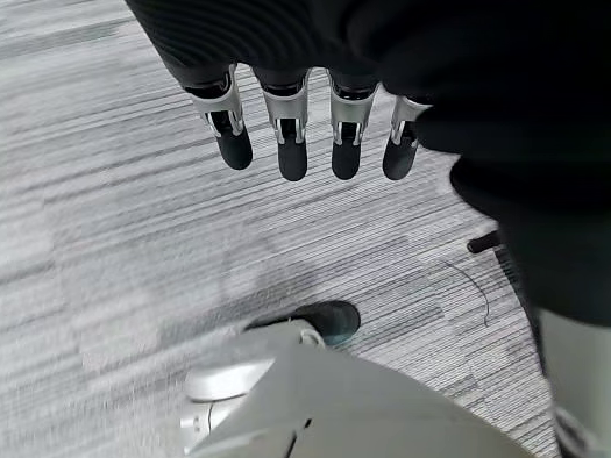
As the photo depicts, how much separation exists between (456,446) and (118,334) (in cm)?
52.3

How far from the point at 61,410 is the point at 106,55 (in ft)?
1.772

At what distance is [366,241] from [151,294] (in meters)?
0.332

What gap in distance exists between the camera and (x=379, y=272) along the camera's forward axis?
57.3 centimetres

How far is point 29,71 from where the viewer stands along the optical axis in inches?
23.34

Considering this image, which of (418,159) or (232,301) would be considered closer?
(232,301)

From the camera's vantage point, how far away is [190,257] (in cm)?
54.5

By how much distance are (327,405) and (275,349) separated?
206 millimetres

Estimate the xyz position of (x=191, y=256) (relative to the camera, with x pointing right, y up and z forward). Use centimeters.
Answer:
(-17.0, -4.1, 54.5)

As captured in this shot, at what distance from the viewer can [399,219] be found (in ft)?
1.980

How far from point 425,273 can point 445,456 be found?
0.521m

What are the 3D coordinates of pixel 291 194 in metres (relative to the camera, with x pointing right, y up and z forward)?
(-0.022, 0.055, 0.592)

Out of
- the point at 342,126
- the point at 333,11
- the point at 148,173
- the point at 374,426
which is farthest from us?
the point at 148,173

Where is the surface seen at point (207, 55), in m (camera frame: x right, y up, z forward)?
(-0.024, 0.042, 0.091)

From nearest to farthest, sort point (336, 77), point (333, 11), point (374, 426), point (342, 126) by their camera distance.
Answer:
point (333, 11), point (374, 426), point (336, 77), point (342, 126)

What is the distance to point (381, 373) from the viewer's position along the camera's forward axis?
0.159m

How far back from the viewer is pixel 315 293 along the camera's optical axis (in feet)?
1.806

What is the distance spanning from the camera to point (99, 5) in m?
0.641

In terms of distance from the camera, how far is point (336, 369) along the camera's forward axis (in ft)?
0.578

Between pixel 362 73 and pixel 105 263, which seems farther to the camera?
pixel 105 263

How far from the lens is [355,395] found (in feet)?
0.442

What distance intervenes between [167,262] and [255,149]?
0.227 meters

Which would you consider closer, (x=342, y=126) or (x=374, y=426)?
(x=374, y=426)
